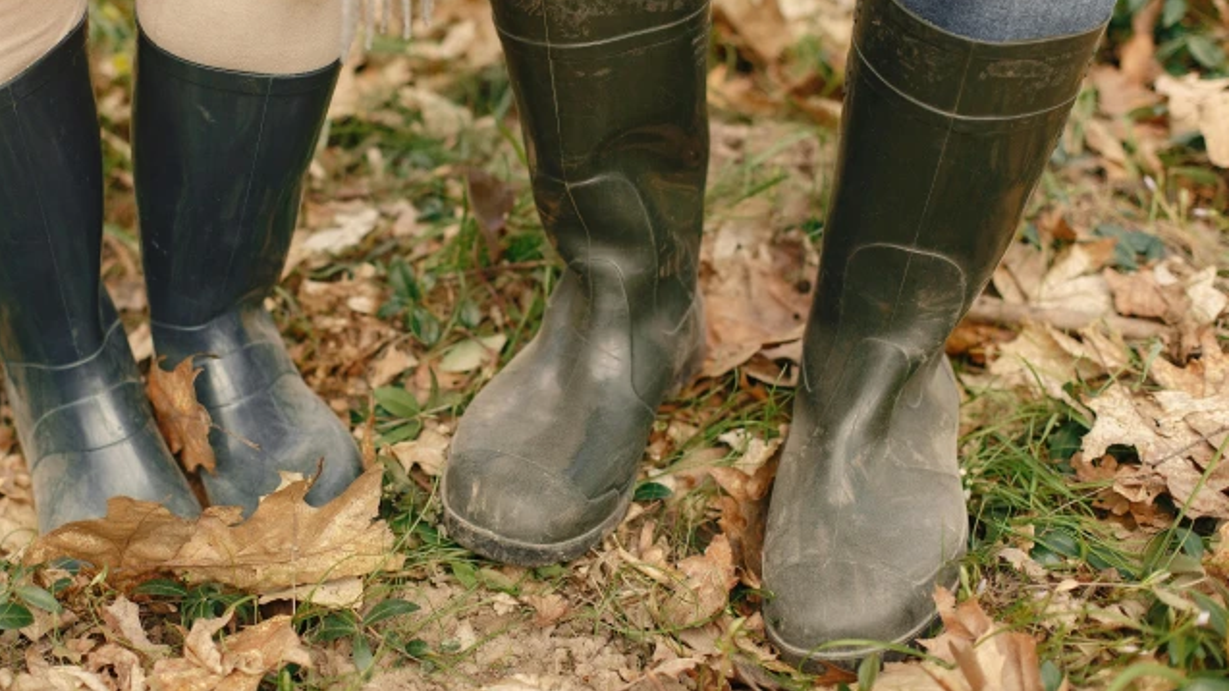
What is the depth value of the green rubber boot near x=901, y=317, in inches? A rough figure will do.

Estimated at 50 in.

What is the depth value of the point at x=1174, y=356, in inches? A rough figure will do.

Estimated at 58 in.

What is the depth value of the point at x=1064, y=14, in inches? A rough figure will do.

Estimated at 45 in.

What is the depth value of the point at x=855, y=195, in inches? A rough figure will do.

Estimated at 49 in.

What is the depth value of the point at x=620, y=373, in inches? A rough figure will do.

Estimated at 54 in.

